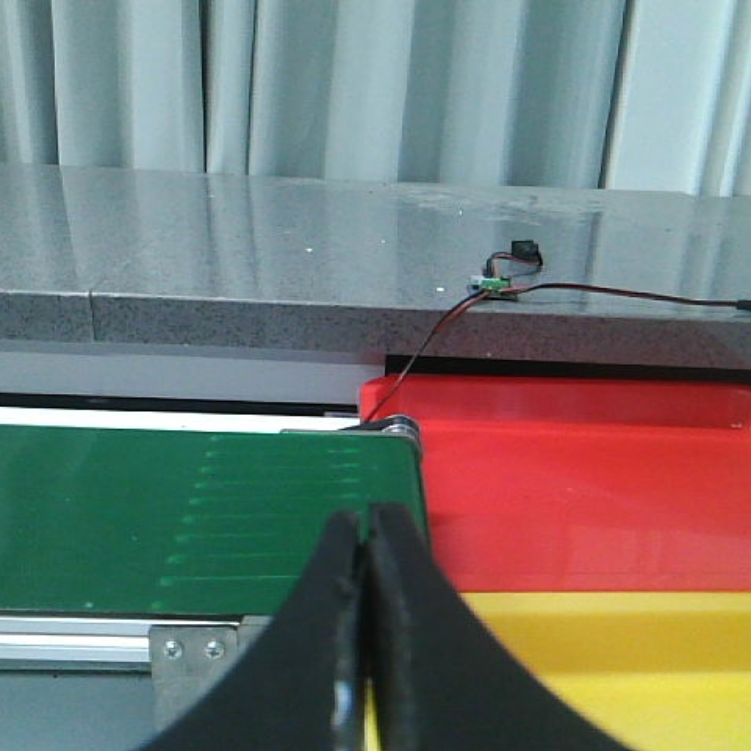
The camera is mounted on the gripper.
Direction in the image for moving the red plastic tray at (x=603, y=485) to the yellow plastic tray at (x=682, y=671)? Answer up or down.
down
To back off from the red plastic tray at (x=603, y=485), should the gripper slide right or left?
left
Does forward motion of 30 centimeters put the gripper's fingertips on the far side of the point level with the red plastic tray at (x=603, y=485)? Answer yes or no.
no
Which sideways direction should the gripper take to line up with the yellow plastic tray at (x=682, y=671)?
right
